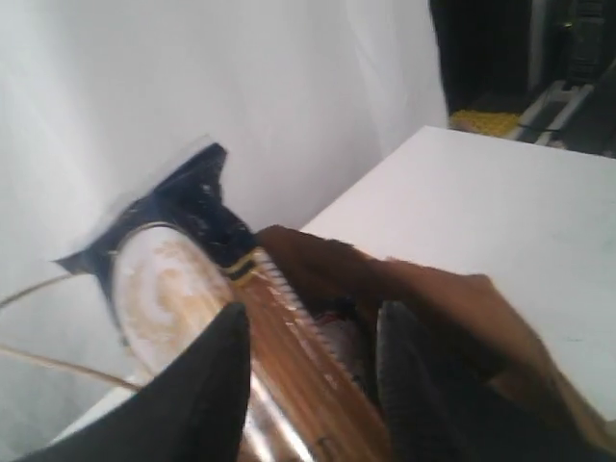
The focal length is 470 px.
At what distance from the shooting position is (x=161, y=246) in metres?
0.197

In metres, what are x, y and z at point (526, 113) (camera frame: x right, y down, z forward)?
(1.014, -0.448, 2.213)

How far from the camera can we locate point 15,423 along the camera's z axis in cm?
58.1

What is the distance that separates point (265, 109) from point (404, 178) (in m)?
0.245

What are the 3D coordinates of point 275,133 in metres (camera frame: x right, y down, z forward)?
(-0.048, -0.117, 0.721)

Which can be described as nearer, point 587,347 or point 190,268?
point 190,268

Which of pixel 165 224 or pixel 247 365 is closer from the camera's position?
pixel 247 365

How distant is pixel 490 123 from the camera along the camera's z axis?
2.172 m

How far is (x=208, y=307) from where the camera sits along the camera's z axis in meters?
0.186

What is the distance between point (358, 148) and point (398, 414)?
80.4 cm

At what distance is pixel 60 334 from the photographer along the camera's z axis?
0.584 metres

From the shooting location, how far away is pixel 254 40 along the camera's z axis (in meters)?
0.643

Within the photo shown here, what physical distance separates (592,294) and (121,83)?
1.811ft

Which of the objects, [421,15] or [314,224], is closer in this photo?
[314,224]

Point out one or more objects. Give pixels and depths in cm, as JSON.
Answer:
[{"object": "spaghetti packet", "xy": [290, 357], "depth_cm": 17.7}]

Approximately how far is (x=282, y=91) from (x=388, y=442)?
1.979 feet

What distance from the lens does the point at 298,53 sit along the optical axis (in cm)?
70.7

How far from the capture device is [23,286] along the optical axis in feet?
1.746
